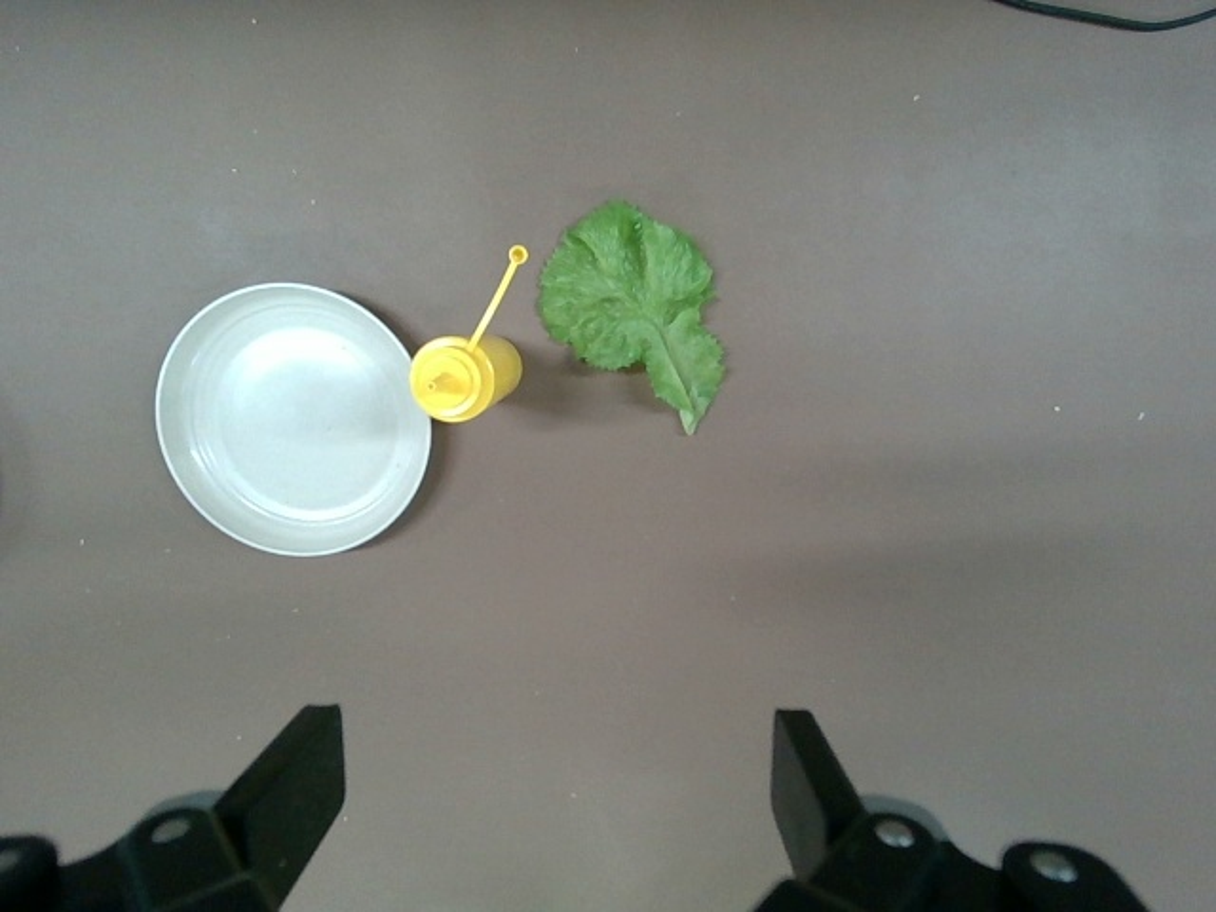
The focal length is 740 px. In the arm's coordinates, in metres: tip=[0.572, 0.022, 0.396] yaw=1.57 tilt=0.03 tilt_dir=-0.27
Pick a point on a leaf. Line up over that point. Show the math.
Leaf: at (627, 280)
Going straight down, the gripper lands at: (597, 460)
Offset right in the picture ≈ 0.023 m
Offset up in the picture ≈ 0.132 m
Picture right, in the arm's axes = (cos(yaw), sin(yaw)) = (cos(1.57), sin(1.57)) = (0.001, 1.000)
Picture up, in the arm's axes = (-sin(yaw), cos(yaw)) = (-1.000, 0.001)
Move = offset right × picture right + offset up × picture up = 0.023 × (0.001, 1.000) + 0.132 × (-1.000, 0.001) = (-0.132, 0.023) m
Target = tip + move = (0.572, 0.022) + (-0.132, 0.023) = (0.440, 0.045) m
Distance to move = √((-0.132)² + 0.023²) = 0.134 m
Lined up before moving (within 0.02 m)? 0.134 ≥ 0.02, so no
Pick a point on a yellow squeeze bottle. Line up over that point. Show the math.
Yellow squeeze bottle: at (462, 375)
Going straight down, the gripper lands at: (597, 460)
Offset right in the picture ≈ -0.069 m
Offset up in the picture ≈ 0.071 m
Picture right, in the arm's axes = (cos(yaw), sin(yaw)) = (cos(1.57), sin(1.57)) = (0.001, 1.000)
Picture up, in the arm's axes = (-sin(yaw), cos(yaw)) = (-1.000, 0.001)
Move = offset right × picture right + offset up × picture up = -0.069 × (0.001, 1.000) + 0.071 × (-1.000, 0.001) = (-0.071, -0.069) m
Target = tip + move = (0.572, 0.022) + (-0.071, -0.069) = (0.501, -0.047) m
Distance to move = √((-0.071)² + (-0.069)²) = 0.099 m
Lined up before moving (within 0.02 m)? 0.099 ≥ 0.02, so no
